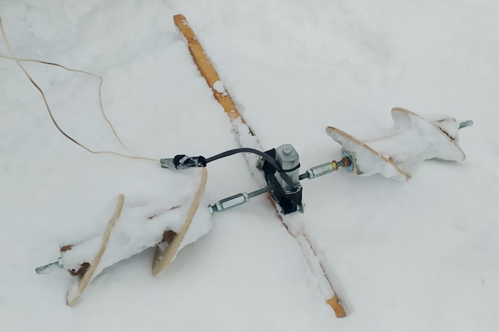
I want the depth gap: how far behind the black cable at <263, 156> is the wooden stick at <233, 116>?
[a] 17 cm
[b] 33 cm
[a]
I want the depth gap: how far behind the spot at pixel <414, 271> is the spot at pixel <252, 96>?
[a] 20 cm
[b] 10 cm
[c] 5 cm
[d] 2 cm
[a]
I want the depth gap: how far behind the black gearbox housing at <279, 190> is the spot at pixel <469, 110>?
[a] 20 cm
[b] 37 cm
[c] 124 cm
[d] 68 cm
[a]
